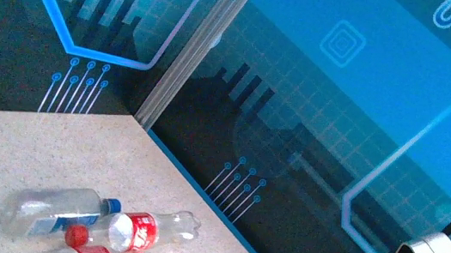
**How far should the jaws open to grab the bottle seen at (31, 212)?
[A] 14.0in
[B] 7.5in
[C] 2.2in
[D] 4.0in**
[C]

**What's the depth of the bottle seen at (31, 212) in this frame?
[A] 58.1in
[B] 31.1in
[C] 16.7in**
[C]

